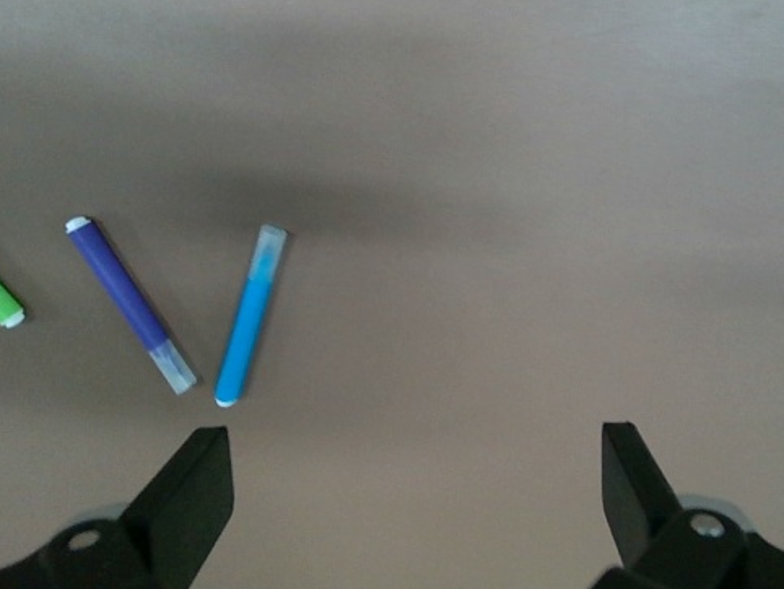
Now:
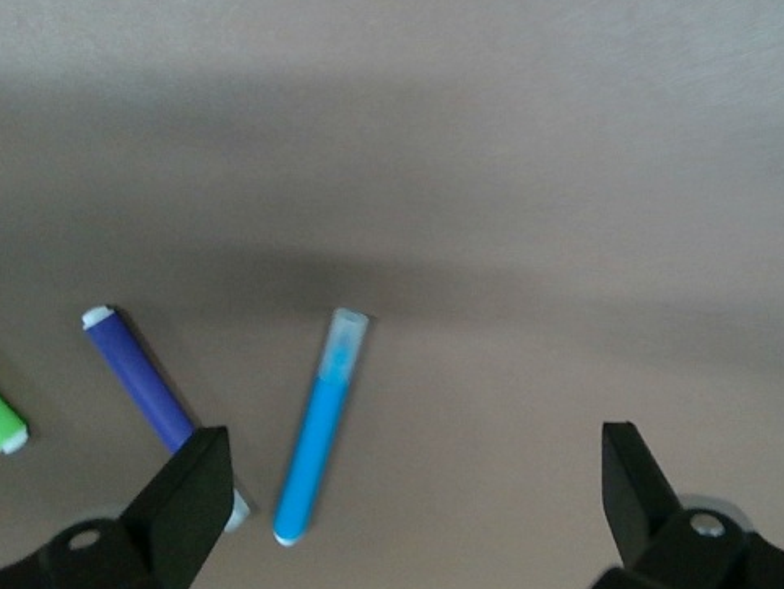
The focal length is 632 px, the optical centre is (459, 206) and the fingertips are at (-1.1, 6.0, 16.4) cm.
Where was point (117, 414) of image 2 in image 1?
[95, 303]
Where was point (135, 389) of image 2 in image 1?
[110, 286]
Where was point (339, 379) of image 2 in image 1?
[264, 279]
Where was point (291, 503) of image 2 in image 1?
[228, 375]
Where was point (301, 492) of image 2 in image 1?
[236, 367]
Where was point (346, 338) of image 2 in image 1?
[269, 248]
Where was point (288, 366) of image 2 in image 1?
[229, 268]
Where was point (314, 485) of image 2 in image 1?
[246, 361]
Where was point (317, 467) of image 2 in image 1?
[248, 347]
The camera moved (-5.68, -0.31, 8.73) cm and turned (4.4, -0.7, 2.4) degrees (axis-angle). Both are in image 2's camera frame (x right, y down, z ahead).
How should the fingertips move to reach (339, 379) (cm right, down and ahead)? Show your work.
In image 1: (264, 279)
Lens distortion: small
Corrected for the turn = (264, 279) rotated by (-4.4, 0.7, -2.4) degrees = (274, 336)
Parallax in x = 274 - 339 = -65 px
Pixels from centre = 274 - 459 = -185 px
Depth = (focal length * move right - pixels from centre * move ahead) / parallax = (632 * (-5.68) - (-185) * 8.73) / (-65) = (-3589.76 - (-1615.05)) / (-65) = -1974.71 / (-65) = 30.4 cm
Right of the camera = (x - centre x) * depth / focal length = (339 - 459) * 30.4 / 632 = -5.8 cm
Down from the camera = (y - centre y) * depth / focal length = (379 - 206) * 30.4 / 632 = 8.3 cm
From the fingertips = (right, down, depth) - fingertips = (-5.8, 8.3, 30.4) - (-1.1, 6.0, 16.4) = (-4.7, 2.3, 14.0) cm
Would closing now pinch that exact spot? no
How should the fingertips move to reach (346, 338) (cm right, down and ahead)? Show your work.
In image 1: (269, 248)
Lens distortion: small
Corrected for the turn = (269, 248) rotated by (-4.4, 0.7, -2.4) degrees = (279, 305)
Parallax in x = 279 - 346 = -67 px
Pixels from centre = 279 - 459 = -180 px
Depth = (focal length * move right - pixels from centre * move ahead) / parallax = (632 * (-5.68) - (-180) * 8.73) / (-67) = (-3589.76 - (-1571.4)) / (-67) = -2018.36 / (-67) = 30.1 cm
Right of the camera = (x - centre x) * depth / focal length = (346 - 459) * 30.1 / 632 = -5.4 cm
Down from the camera = (y - centre y) * depth / focal length = (338 - 206) * 30.1 / 632 = 6.3 cm
From the fingertips = (right, down, depth) - fingertips = (-5.4, 6.3, 30.1) - (-1.1, 6.0, 16.4) = (-4.3, 0.3, 13.7) cm
Would closing now pinch that exact spot? no
